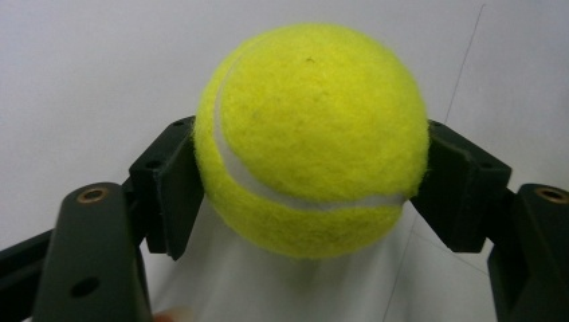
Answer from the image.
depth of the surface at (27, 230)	94 millimetres
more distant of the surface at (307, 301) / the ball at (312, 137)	The surface at (307, 301)
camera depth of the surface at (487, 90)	165 millimetres
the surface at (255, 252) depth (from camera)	103 millimetres
